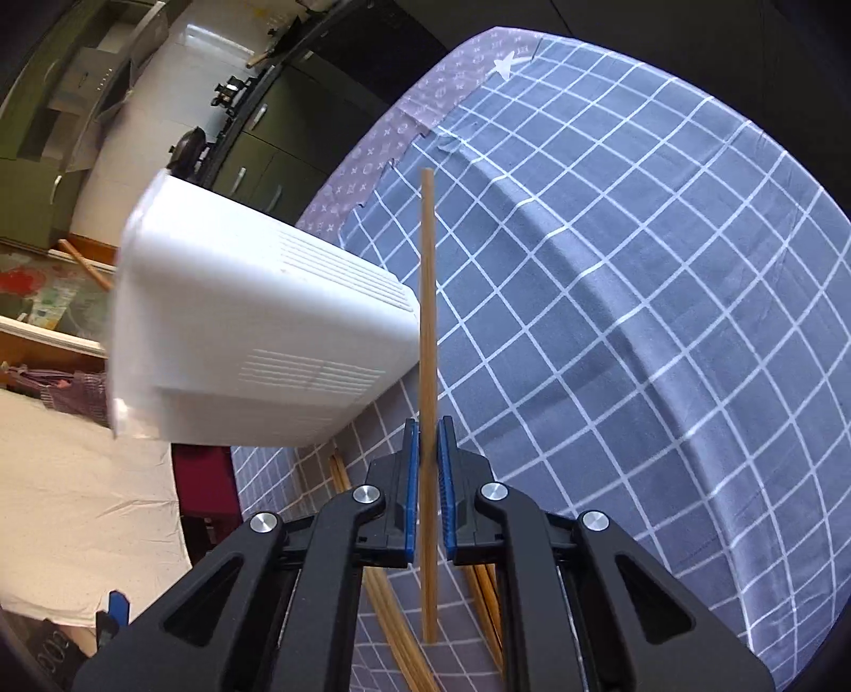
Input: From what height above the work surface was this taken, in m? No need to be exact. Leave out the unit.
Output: 0.14
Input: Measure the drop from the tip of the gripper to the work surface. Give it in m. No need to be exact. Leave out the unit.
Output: 0.04
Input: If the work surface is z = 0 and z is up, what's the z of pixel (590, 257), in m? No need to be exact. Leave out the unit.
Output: 0.00
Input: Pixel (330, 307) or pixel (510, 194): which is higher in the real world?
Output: pixel (330, 307)
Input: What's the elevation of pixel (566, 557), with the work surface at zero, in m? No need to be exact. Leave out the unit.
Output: 0.06
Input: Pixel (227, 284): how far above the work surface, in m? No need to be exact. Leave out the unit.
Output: 0.12
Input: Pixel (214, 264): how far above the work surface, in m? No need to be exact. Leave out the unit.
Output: 0.13
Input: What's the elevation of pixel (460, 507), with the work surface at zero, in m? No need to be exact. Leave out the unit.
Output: 0.07
